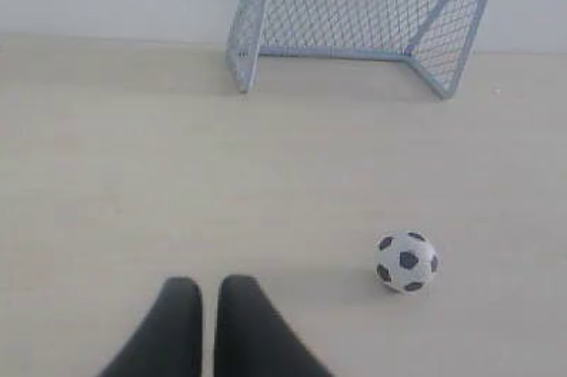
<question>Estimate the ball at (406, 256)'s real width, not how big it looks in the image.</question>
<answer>I'd estimate 0.035 m.</answer>
